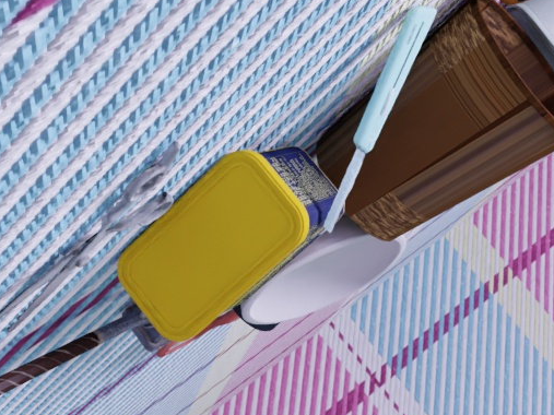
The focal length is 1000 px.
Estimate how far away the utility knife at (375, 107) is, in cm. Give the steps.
Opposite edges: (428, 6), (323, 228)
True span parallel to the image plane ≈ 16.3 cm
Span in pixels = √((428 − 323)² + (228 − 6)²) = 246 px
Distance from the camera = focal length × true span / span in pixels = 1000 × 16.3 / 246 = 66.3 cm
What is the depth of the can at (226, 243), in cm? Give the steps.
Opposite edges: (138, 309), (309, 156)
True span parallel to the image plane ≈ 16.3 cm
Span in pixels = √((309 − 138)² + (309 − 156)²) = 229 px
Distance from the camera = focal length × true span / span in pixels = 1000 × 16.3 / 229 = 71.2 cm
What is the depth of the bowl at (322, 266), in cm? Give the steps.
Opposite edges: (238, 314), (406, 240)
True span parallel to the image plane ≈ 15.4 cm
Span in pixels = √((406 − 238)² + (314 − 240)²) = 184 px
Distance from the camera = focal length × true span / span in pixels = 1000 × 15.4 / 184 = 83.7 cm
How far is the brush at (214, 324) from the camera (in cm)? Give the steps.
Opposite edges: (155, 353), (237, 313)
True span parallel to the image plane ≈ 9.8 cm
Span in pixels = √((237 − 155)² + (353 − 313)²) = 91 px
Distance from the camera = focal length × true span / span in pixels = 1000 × 9.8 / 91 = 107.7 cm
